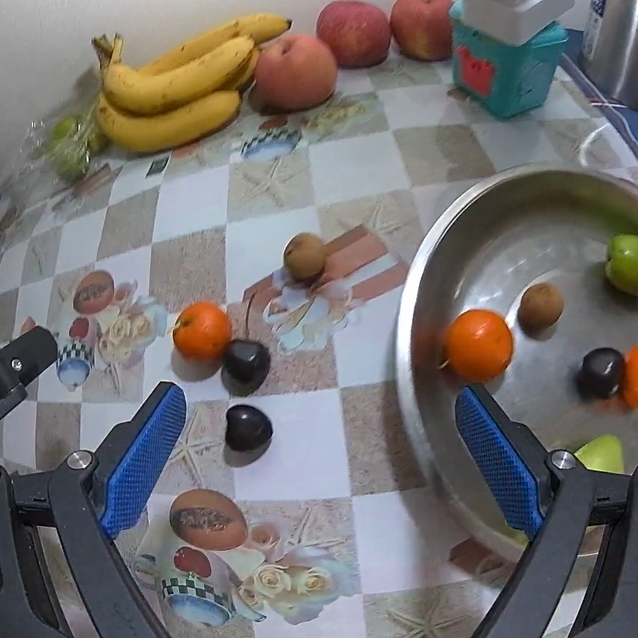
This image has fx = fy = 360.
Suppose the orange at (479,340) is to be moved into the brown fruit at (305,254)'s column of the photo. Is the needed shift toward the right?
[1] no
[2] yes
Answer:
1
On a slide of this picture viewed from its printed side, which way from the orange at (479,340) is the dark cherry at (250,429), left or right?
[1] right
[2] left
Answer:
2
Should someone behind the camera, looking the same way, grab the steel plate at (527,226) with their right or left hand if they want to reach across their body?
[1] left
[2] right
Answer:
1
